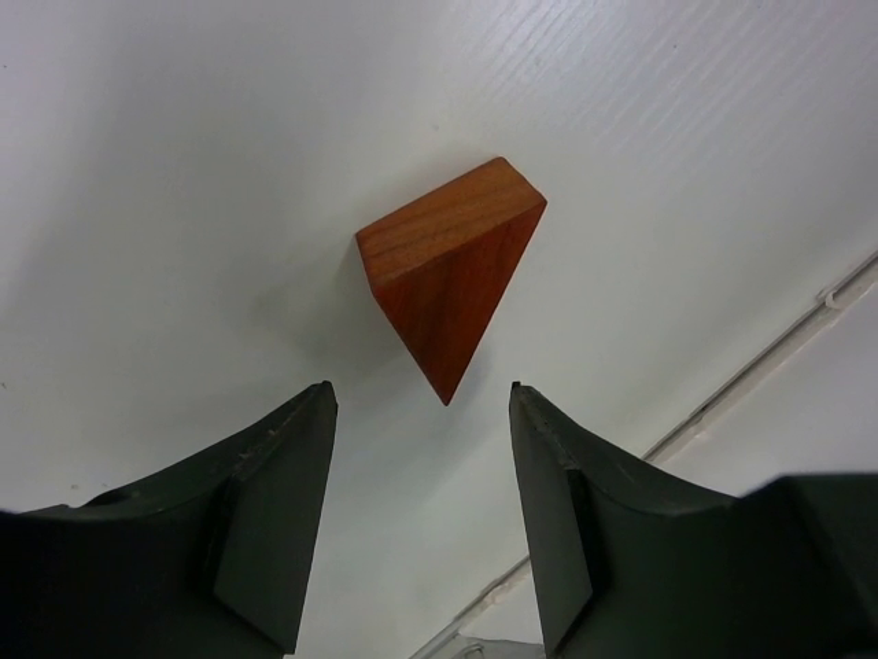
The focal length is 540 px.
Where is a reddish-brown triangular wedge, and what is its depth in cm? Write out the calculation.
Pixel: (452, 275)
Endpoints: (393, 324), (533, 233)
Apparent size = sqrt((533 - 393)^2 + (324 - 233)^2) = 167 px
True size: about 3.6 cm
Depth = focal length * true size / apparent size = 540 * 3.6 / 167 = 11.6 cm
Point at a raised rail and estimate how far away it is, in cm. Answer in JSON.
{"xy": [767, 364], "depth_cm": 21.0}
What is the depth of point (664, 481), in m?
0.08
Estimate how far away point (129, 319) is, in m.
0.13
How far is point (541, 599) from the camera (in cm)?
11.0
